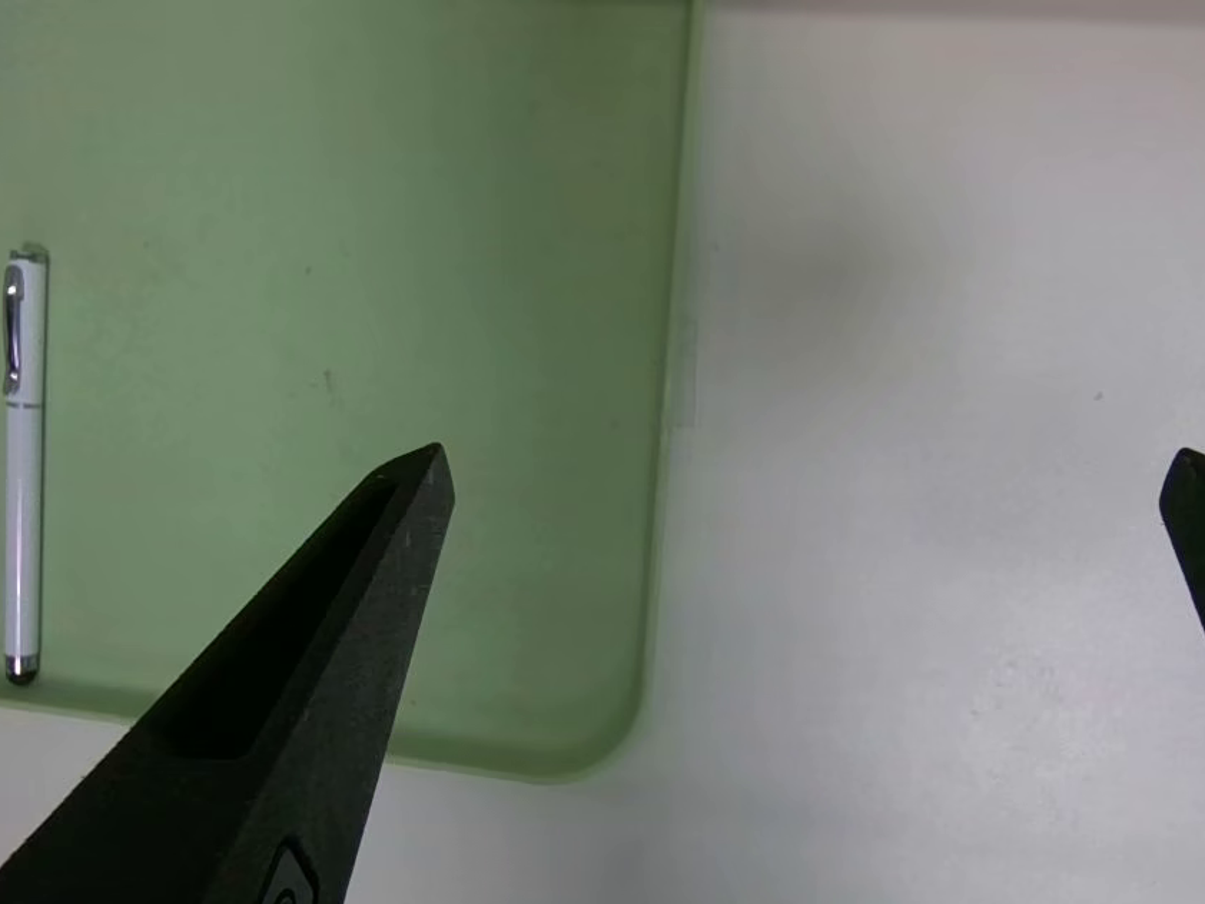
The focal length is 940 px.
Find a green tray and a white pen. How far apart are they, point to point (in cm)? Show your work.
Green tray: pixel (344, 188), depth ≈ 28.1 cm
White pen: pixel (25, 273), depth ≈ 28.7 cm
Gap in the image plane ≈ 10.4 cm
Depth gap = 28.7 - 28.1 = 0.6 cm
Straight-line distance = sqrt(gap in the image plane^2 + depth gap^2) = sqrt(10.4^2 + 0.6^2) = 10.4 cm
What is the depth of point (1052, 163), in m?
0.264
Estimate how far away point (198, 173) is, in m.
0.284
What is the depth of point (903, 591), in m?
0.277
